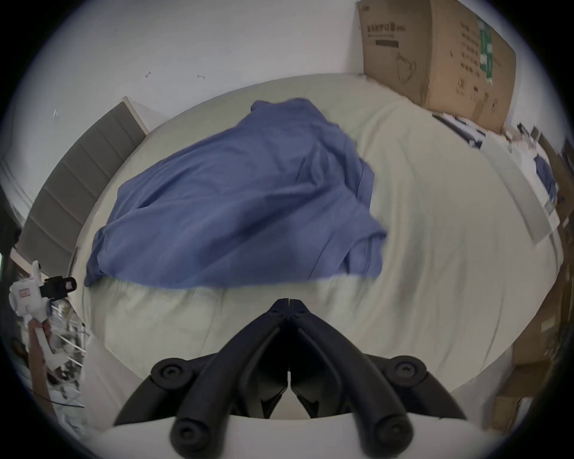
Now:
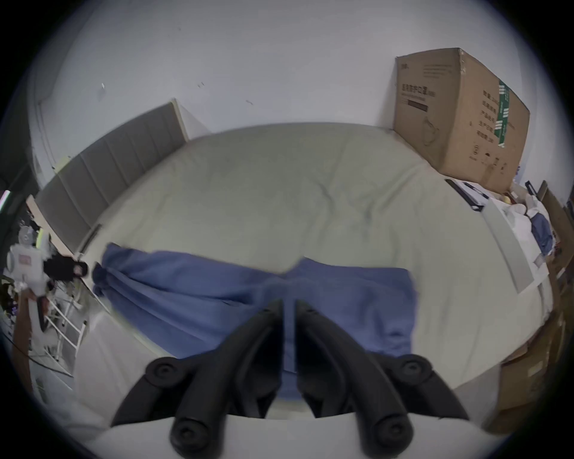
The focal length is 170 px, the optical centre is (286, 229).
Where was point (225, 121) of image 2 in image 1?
[181, 103]
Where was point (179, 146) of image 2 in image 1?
[140, 142]
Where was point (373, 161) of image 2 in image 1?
[343, 102]
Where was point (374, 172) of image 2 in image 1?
[345, 112]
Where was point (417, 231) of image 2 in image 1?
[411, 172]
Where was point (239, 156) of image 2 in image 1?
[191, 132]
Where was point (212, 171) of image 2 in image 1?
[164, 156]
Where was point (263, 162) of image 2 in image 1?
[214, 130]
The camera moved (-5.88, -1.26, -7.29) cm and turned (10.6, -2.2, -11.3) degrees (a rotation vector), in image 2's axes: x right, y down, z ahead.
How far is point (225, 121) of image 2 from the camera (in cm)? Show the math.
In image 1: (181, 103)
Lens distortion: too large to triangulate
Estimated depth ≈ 100.6 cm
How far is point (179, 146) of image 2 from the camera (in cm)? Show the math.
In image 1: (140, 142)
Lens distortion: too large to triangulate
Estimated depth ≈ 101.8 cm
